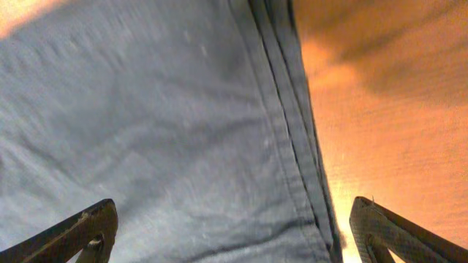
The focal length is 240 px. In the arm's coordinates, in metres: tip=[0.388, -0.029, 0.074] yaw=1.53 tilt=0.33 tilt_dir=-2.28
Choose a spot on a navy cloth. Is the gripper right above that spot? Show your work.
Navy cloth: pixel (156, 121)
Spot straight below the gripper: (262, 153)
Gap right in the picture ≈ -0.088 m
Gap up in the picture ≈ 0.019 m
Picture right, in the arm's axes = (cos(yaw), sin(yaw)) = (cos(1.53), sin(1.53)) = (0.041, 0.999)
Picture up, in the arm's axes = (-sin(yaw), cos(yaw)) = (-0.999, 0.041)
Move = gap right · picture right + gap up · picture up = -0.088 · (0.041, 0.999) + 0.019 · (-0.999, 0.041) = (-0.023, -0.087) m
Target = tip + move = (0.388, -0.029) + (-0.023, -0.087) = (0.365, -0.116) m
Distance to move = √((-0.023)² + (-0.087)²) = 0.090 m
Lined up (within 0.02 m)? 0.090 ≥ 0.02, so no
